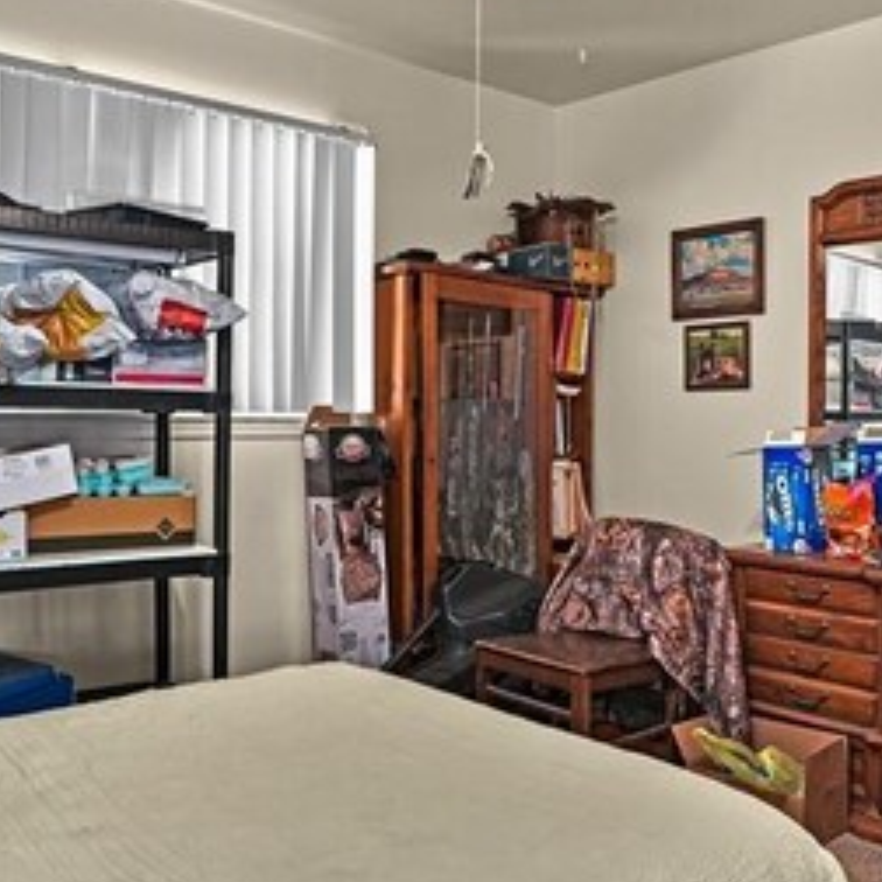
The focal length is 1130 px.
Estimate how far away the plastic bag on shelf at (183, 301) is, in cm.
304.9
